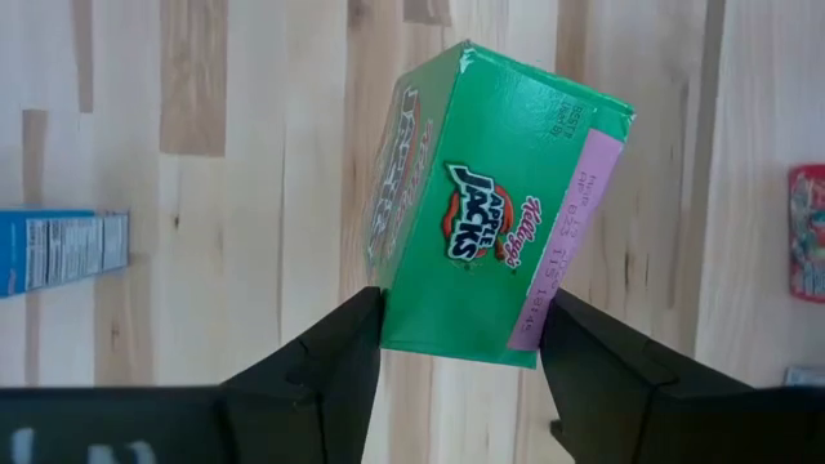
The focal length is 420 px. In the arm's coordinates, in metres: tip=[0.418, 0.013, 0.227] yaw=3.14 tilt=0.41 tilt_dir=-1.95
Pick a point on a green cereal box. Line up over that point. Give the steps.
Green cereal box: pixel (490, 219)
Going straight down, the gripper lands at: (456, 306)
Offset right in the picture ≈ 0.005 m
Offset up in the picture ≈ 0.022 m
Picture right, in the arm's axes = (cos(yaw), sin(yaw)) = (cos(3.14), sin(3.14)) = (-1.000, 0.002)
Picture up, in the arm's axes = (-sin(yaw), cos(yaw)) = (-0.002, -1.000)
Move = offset right · picture right + offset up · picture up = 0.005 · (-1.000, 0.002) + 0.022 · (-0.002, -1.000) = (-0.005, -0.022) m
New position = tip + move = (0.418, 0.013) + (-0.005, -0.022) = (0.413, -0.009) m
Distance to move = √((-0.005)² + (-0.022)²) = 0.023 m
Lined up before the move (within 0.02 m)? 0.023 ≥ 0.02, so no
